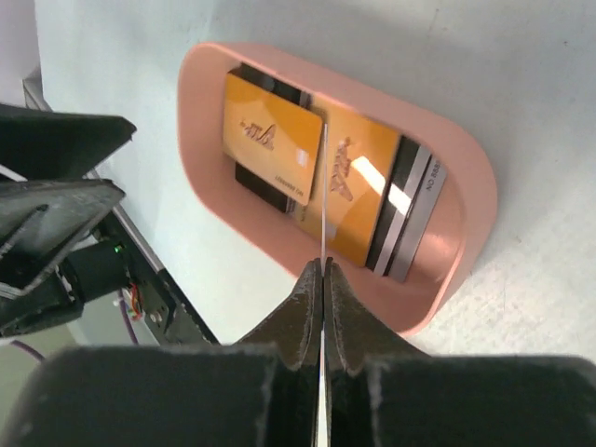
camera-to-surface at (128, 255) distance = 48.5 cm
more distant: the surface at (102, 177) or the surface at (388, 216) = the surface at (102, 177)
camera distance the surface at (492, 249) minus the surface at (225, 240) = -16.4 cm
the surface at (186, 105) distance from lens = 25.1 cm
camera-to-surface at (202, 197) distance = 26.4 cm
